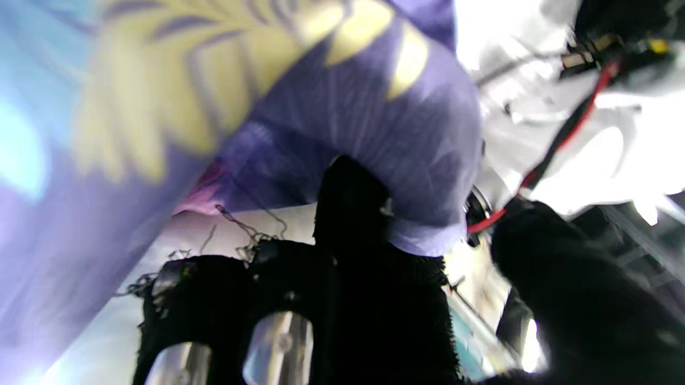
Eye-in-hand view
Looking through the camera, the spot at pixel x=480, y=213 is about 245mm away.
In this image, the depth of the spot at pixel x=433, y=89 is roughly 80mm.
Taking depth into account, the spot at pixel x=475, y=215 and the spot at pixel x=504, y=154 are 56mm apart.
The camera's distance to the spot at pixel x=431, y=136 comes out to 85mm.
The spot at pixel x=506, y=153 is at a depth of 243mm.
